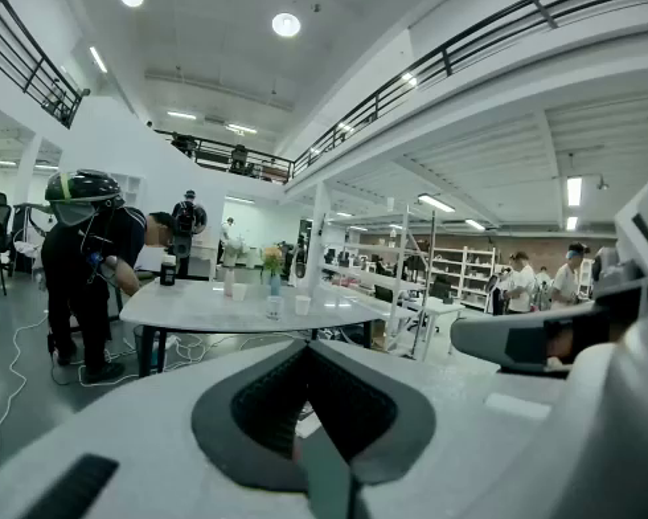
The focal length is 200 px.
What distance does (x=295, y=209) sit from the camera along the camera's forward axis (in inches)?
242.91

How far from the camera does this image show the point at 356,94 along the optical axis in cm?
380.1

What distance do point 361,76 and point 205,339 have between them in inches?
214.11

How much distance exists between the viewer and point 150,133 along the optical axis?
263.1 cm

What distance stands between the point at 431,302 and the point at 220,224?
4.181 m

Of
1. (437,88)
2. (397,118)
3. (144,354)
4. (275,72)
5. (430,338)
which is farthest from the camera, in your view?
(275,72)

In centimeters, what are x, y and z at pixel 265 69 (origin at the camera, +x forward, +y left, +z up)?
(359.3, 139.6, 472.7)

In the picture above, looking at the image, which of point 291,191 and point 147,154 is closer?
point 147,154

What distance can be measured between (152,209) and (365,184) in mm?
4531

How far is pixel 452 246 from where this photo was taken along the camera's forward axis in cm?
606.6

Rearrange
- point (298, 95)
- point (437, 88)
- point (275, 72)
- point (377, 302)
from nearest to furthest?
point (437, 88) < point (377, 302) < point (275, 72) < point (298, 95)

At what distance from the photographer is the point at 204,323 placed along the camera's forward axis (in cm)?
61.7

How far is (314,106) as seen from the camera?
14.797ft

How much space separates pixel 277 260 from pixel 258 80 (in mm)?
5701

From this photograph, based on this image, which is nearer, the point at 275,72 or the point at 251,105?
the point at 275,72

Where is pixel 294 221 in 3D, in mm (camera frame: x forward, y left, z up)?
(6213, 943, 1201)

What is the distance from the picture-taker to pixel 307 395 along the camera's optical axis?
0.103 m

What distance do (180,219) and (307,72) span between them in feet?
14.726

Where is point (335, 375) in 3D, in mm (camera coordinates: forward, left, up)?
(85, -6, -52)

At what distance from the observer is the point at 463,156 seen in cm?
252.2

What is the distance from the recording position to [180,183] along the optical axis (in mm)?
3225

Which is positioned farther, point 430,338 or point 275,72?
point 275,72

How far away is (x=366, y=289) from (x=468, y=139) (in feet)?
9.940
